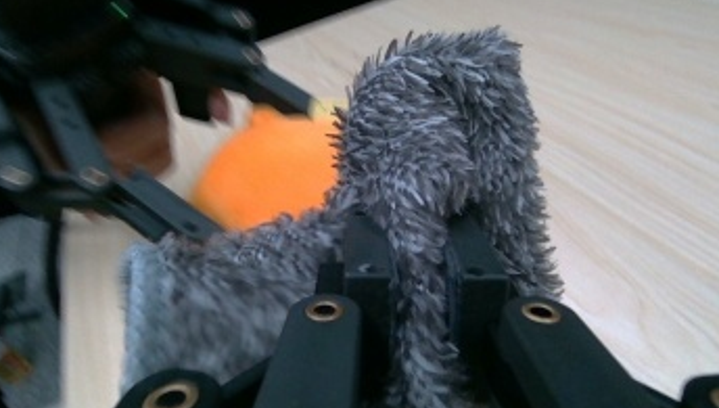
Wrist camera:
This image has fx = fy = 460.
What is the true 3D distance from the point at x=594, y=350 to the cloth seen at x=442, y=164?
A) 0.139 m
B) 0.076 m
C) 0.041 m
C
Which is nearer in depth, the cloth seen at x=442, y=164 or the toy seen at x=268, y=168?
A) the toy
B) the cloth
B
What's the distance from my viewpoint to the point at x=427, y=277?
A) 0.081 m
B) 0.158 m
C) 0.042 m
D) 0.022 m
A
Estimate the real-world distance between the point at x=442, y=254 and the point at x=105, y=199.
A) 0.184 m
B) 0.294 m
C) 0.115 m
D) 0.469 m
C
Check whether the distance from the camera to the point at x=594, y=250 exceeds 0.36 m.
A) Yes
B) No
B
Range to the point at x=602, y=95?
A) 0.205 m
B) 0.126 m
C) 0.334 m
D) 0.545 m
C
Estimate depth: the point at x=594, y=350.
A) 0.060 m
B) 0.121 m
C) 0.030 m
A
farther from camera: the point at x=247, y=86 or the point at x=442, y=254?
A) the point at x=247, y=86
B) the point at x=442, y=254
A
